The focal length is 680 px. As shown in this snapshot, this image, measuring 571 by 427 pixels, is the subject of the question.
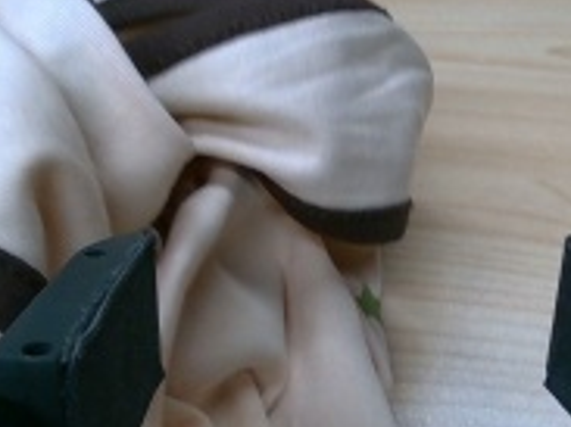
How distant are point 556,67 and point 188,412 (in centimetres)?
17.3

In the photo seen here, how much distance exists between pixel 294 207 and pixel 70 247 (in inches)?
2.30

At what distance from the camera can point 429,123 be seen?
0.740 ft

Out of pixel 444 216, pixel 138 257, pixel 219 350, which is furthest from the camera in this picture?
pixel 444 216

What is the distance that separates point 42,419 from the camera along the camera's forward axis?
0.066 m

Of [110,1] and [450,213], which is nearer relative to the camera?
[110,1]

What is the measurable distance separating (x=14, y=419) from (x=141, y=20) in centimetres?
10.1

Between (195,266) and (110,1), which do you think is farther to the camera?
(110,1)

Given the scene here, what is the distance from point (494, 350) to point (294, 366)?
5.4 centimetres

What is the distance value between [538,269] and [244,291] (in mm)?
84

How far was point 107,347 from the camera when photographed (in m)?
0.076

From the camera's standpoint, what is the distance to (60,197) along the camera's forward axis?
9.9cm

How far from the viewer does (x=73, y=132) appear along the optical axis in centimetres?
10.3

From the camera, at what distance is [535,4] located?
0.837ft

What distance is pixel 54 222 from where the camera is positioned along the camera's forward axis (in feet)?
0.323

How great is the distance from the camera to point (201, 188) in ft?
0.444

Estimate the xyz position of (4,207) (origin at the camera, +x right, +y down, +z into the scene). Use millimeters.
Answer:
(-38, -1, 93)

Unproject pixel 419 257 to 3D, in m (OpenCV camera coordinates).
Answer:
(0.038, 0.012, 0.191)

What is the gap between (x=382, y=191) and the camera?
5.63 inches

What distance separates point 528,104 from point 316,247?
107 mm

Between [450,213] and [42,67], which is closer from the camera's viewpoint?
[42,67]

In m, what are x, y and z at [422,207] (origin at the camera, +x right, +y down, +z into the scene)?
(0.041, -0.002, 0.202)

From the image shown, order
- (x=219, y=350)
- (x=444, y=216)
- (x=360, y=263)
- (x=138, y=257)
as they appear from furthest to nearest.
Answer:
(x=444, y=216) > (x=360, y=263) > (x=219, y=350) > (x=138, y=257)
